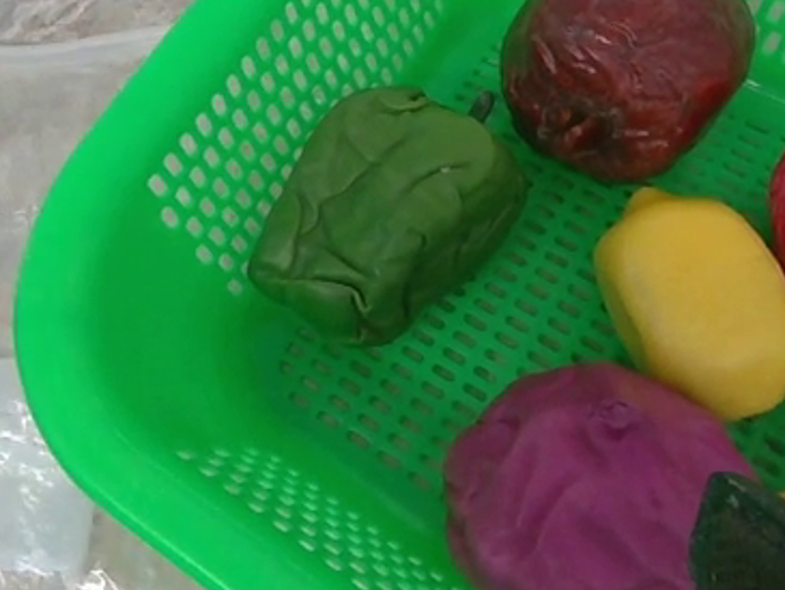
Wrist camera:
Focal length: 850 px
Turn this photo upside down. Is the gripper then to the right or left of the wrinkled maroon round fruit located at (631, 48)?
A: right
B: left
A
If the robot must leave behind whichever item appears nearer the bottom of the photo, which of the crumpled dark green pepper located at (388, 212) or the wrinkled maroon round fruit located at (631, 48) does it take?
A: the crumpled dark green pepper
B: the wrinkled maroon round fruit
B
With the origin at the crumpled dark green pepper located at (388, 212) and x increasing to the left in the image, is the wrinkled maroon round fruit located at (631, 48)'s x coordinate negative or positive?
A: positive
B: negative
B
